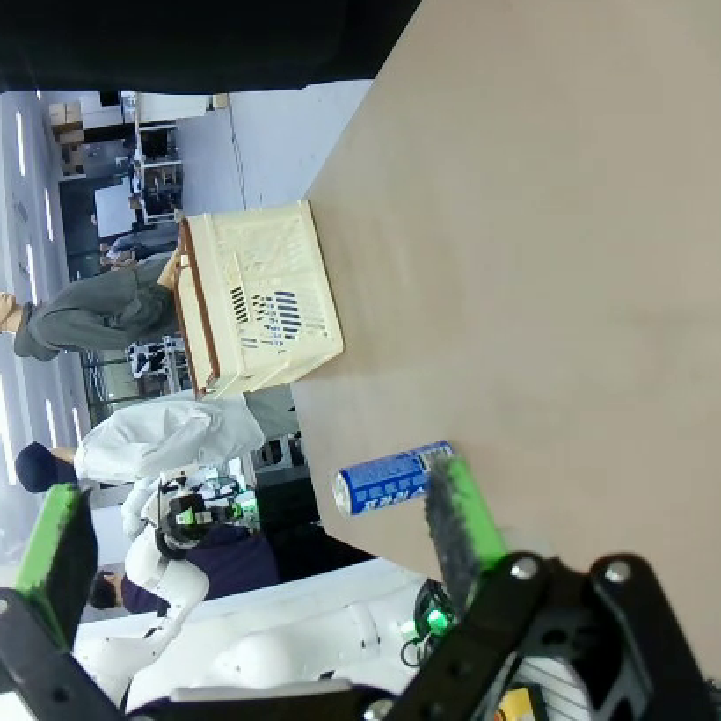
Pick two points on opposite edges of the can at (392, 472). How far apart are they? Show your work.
Real size ≈ 5.1 cm
Opposite edges: (388, 456), (401, 502)
Size in pixels = √((401 − 388)² + (502 − 456)²) = 48 px
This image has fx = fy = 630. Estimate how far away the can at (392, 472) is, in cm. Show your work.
Distance from the camera = focal length × real size ÷ size in pixels = 630 × 5.1 ÷ 48 = 66.9 cm
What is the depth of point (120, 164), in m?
4.995
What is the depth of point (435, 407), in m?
0.681
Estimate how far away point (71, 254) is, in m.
4.901
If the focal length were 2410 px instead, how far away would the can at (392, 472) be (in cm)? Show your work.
Distance from the camera = focal length × real size ÷ size in pixels = 2410 × 5.1 ÷ 48 = 256.1 cm
